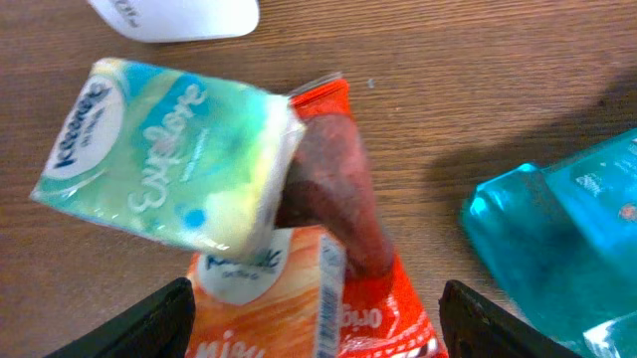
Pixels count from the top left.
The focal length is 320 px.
**Question:** camera to the spot at pixel 205,54 distance pls
Answer in a sentence.
**Answer:** Its depth is about 19.8 centimetres.

**Question:** Estimate the true distance between the spot at pixel 109,255 and the spot at pixel 298,311. Answer in a sentence.
**Answer:** That's roughly 13.7 centimetres.

**Question:** Find the distance between the spot at pixel 109,255 and the camera. Tell me briefly.
**Answer:** Estimated at 17.8 centimetres.

